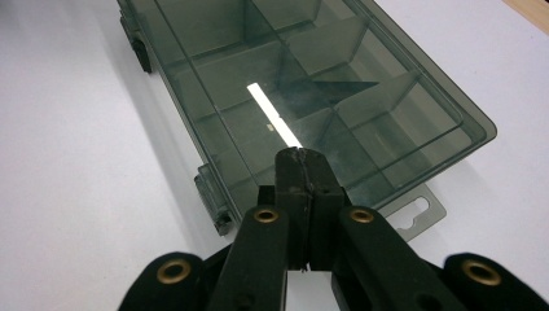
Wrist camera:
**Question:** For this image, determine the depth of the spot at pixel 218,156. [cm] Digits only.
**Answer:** 12.0

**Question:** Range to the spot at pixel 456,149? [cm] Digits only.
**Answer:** 13.7

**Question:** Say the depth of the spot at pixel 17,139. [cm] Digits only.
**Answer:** 15.7

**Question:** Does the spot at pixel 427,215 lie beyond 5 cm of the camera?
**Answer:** Yes.

